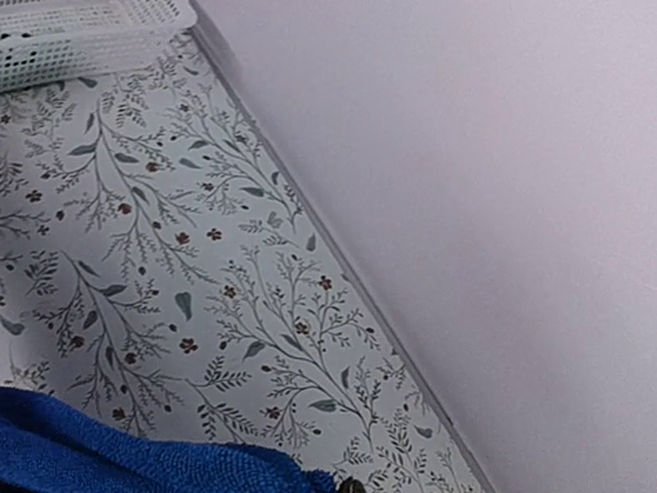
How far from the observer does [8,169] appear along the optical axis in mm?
437

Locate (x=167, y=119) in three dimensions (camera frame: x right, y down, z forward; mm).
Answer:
(-217, -172, 595)

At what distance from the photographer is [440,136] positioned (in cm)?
48.2

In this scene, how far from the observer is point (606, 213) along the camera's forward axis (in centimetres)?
37.6

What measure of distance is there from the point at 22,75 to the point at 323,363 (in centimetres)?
50.6

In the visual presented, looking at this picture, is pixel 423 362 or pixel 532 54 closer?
pixel 532 54

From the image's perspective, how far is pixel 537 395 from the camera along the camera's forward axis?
18.41 inches

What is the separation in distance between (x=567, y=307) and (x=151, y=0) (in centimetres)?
69.8

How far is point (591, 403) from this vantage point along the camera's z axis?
0.422 metres

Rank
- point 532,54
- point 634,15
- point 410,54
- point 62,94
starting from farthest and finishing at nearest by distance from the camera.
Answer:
point 62,94, point 410,54, point 532,54, point 634,15

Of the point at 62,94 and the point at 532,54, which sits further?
the point at 62,94

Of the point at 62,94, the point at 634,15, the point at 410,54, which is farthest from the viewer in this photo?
the point at 62,94

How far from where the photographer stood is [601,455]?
1.378ft

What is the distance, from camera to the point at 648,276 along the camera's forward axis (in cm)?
35.9

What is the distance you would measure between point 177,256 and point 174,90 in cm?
28.1

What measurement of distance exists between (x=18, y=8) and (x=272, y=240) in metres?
0.548

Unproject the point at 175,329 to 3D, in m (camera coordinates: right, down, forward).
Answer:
(-0.152, 0.082, 0.446)

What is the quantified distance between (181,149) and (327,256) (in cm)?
23.4

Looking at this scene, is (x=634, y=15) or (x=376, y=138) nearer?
(x=634, y=15)

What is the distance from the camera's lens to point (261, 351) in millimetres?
480

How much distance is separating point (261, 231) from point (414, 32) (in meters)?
0.294

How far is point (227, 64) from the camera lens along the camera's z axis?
70.2 cm

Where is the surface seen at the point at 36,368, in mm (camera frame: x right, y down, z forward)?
(-261, 107, 354)
